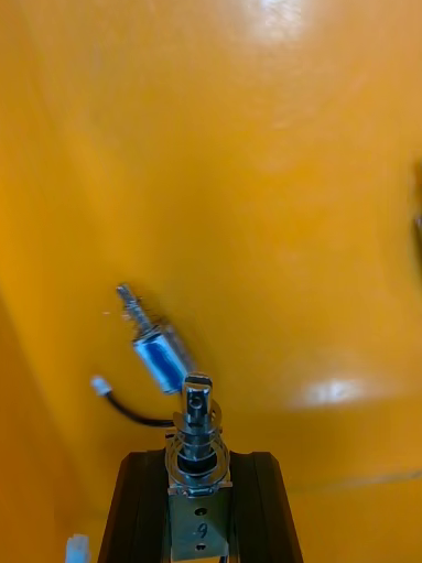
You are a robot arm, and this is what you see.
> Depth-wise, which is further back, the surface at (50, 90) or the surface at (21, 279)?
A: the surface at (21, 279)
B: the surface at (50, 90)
A
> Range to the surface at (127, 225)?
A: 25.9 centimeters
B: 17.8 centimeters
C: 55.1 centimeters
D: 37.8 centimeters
B
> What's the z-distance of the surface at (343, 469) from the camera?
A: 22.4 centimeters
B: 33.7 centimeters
A
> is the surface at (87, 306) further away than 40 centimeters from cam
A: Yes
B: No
B
